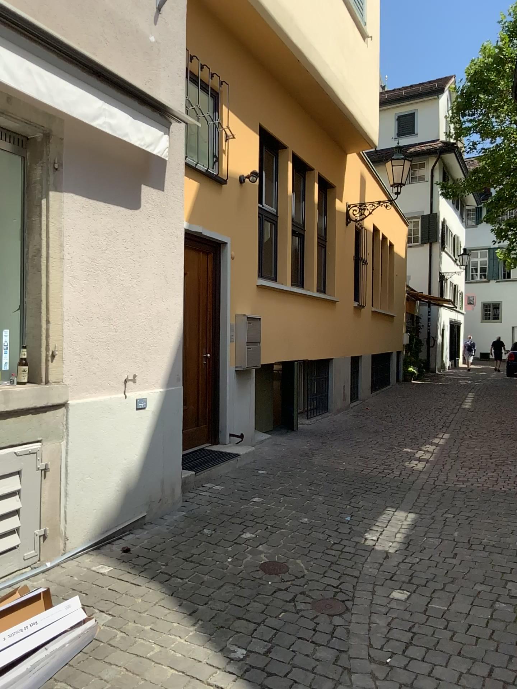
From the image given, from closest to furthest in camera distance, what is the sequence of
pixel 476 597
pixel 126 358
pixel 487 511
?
pixel 476 597, pixel 126 358, pixel 487 511

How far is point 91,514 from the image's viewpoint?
3.82 metres

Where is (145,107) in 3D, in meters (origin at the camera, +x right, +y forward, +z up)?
(-0.81, 4.07, 1.66)

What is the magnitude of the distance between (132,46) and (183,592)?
3.65 m

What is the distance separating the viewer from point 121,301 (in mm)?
4051

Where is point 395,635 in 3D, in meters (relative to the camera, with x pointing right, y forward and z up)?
(0.69, 2.90, -1.48)

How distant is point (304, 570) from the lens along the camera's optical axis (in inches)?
143

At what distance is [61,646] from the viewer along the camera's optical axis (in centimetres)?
244

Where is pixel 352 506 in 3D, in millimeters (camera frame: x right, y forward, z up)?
(803, 4957, -1410)

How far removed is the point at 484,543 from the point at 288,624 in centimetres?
184

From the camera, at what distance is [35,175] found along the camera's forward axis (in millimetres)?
3525

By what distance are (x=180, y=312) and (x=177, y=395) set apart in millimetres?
681

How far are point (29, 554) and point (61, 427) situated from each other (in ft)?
2.46

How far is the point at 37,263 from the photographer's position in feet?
11.7

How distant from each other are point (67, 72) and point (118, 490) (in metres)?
2.70

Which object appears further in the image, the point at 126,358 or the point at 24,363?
the point at 126,358

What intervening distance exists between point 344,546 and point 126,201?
2.88m

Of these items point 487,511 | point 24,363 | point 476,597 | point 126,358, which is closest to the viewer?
point 476,597

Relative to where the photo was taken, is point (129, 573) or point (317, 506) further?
point (317, 506)

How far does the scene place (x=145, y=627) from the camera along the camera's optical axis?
9.34 ft

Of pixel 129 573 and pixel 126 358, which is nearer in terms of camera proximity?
pixel 129 573

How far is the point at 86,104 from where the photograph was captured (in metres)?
3.43

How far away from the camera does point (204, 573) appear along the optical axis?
3.49m
